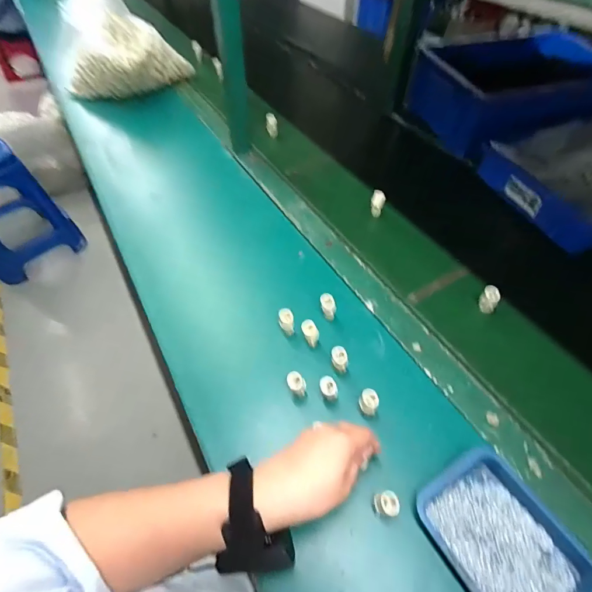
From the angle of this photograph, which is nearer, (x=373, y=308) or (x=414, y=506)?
(x=414, y=506)

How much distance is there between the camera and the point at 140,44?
96.5 cm

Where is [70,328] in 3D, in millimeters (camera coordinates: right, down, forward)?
(-1119, 164, 1775)

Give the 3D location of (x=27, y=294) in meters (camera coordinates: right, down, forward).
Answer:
(-1.182, -0.006, 1.574)

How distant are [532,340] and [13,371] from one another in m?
1.985

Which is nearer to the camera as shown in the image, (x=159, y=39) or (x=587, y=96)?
(x=587, y=96)

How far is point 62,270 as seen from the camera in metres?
1.655

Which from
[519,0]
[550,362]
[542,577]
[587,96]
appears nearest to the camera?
[542,577]

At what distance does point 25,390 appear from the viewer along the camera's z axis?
5.585ft

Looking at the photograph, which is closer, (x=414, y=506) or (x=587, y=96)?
(x=414, y=506)

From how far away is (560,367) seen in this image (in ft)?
1.612

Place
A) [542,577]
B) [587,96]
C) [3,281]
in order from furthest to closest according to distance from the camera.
[3,281]
[587,96]
[542,577]

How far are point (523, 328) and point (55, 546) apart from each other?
590mm

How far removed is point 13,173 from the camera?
1.384 metres

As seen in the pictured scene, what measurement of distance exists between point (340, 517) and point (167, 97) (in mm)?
1125

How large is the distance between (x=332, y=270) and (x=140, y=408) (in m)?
0.864

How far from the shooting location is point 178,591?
45.3 centimetres

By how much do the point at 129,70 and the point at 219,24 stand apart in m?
0.395

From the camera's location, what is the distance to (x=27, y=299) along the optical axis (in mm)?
1581

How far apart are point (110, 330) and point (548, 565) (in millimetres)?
2002

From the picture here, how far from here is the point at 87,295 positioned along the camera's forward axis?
1.789 m

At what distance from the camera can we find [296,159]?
0.834 m

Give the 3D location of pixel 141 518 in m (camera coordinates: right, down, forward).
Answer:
(-0.137, 0.198, 0.319)
